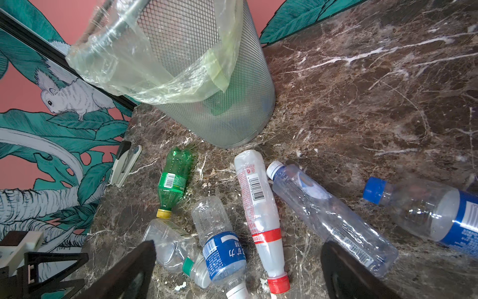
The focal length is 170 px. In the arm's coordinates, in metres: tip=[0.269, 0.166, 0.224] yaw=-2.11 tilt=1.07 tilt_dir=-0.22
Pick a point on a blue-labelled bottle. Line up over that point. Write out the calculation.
Blue-labelled bottle: at (434, 210)
Where the gripper would land: (305, 254)
Error right in the image ≈ 0.141 m
Error up in the image ≈ 0.034 m
Image right, in the arm's axes = (cos(yaw), sin(yaw)) = (cos(-2.11), sin(-2.11)) = (-0.513, -0.858)
Image up, in the arm's axes = (-sin(yaw), cos(yaw)) = (0.858, -0.513)
Move = error right × image right + error up × image up = 0.141 × (-0.513, -0.858) + 0.034 × (0.858, -0.513) = (-0.043, -0.138) m
Target = tip + move = (0.269, 0.166) + (-0.043, -0.138) = (0.226, 0.028) m
Distance to move = √((-0.043)² + (-0.138)²) = 0.145 m
Already lined up (within 0.02 m)? 0.145 ≥ 0.02, so no
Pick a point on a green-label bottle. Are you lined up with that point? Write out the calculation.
Green-label bottle: at (171, 185)
Where the gripper would land: (305, 254)
Error right in the image ≈ -0.257 m
Error up in the image ≈ 0.133 m
Image right, in the arm's axes = (cos(yaw), sin(yaw)) = (cos(-2.11), sin(-2.11)) = (-0.513, -0.858)
Image up, in the arm's axes = (-sin(yaw), cos(yaw)) = (0.858, -0.513)
Move = error right × image right + error up × image up = -0.257 × (-0.513, -0.858) + 0.133 × (0.858, -0.513) = (0.246, 0.152) m
Target = tip + move = (0.269, 0.166) + (0.246, 0.152) = (0.515, 0.318) m
Distance to move = √(0.246² + 0.152²) = 0.289 m
Lined up (within 0.02 m)? 0.289 ≥ 0.02, so no
